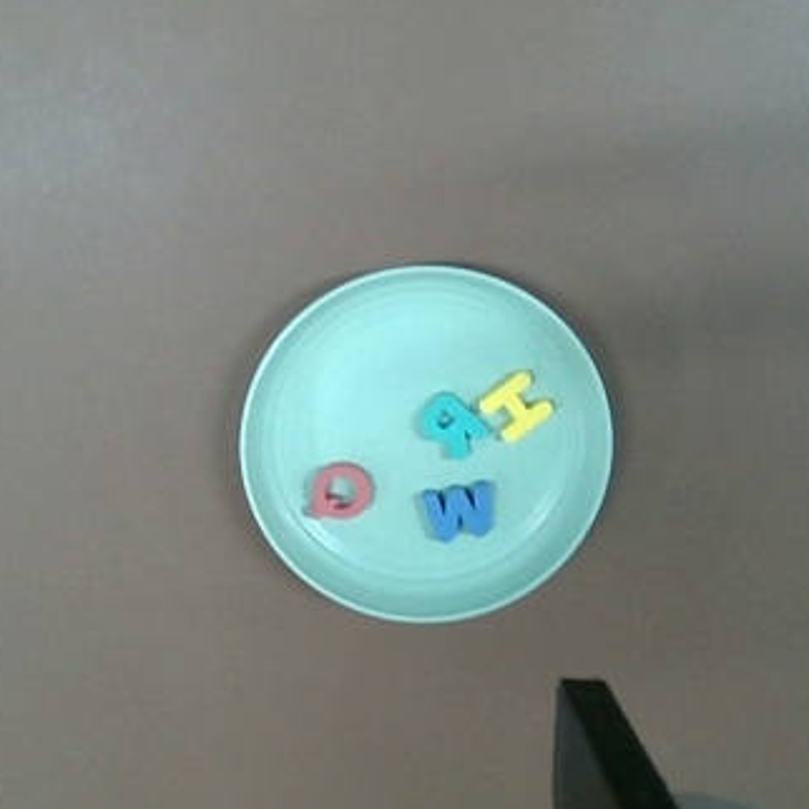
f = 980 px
In this picture, how far from the camera is the mint green plate? Answer in mm. A rough figure will do. Use a full sentence.
The distance from the camera to the mint green plate comes out to 538 mm.

What's the mint green plate's width? Answer in mm. A rough figure will do. Use a full sentence.
In reality, the mint green plate is 199 mm wide.

